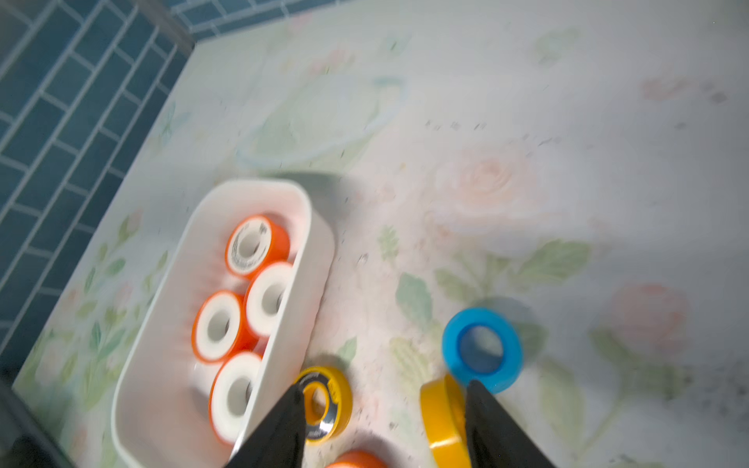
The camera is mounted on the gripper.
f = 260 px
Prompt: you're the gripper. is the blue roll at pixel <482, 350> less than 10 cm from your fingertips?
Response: no

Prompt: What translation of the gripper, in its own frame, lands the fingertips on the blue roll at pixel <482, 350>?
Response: right by 8.2 cm, down by 7.8 cm, forward by 9.0 cm

